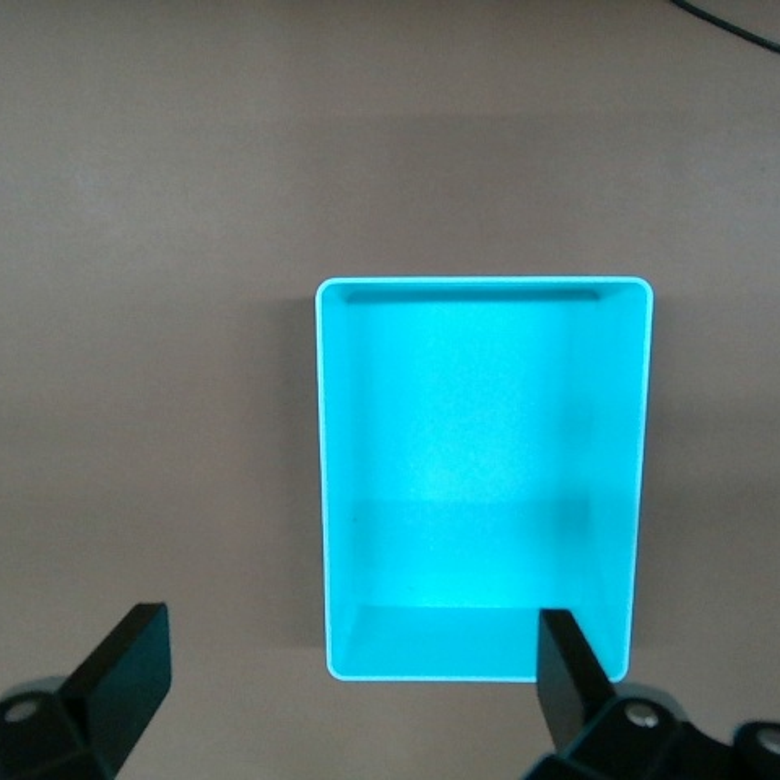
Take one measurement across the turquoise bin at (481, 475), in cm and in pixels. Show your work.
Physical size ≈ 33.1 cm
Opposite edges: (484, 279), (486, 682)
Size in pixels = sqrt((486 - 484)^2 + (682 - 279)^2) = 403 px
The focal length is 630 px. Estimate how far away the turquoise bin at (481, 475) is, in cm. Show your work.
Distance = focal length * physical size / size in pixels = 630 * 33.1 / 403 = 51.7 cm
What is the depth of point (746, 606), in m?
0.586
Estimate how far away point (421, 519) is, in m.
0.579
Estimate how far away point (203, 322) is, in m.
0.560
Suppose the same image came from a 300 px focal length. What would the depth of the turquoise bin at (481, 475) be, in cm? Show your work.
Distance = focal length * physical size / size in pixels = 300 * 33.1 / 403 = 24.6 cm
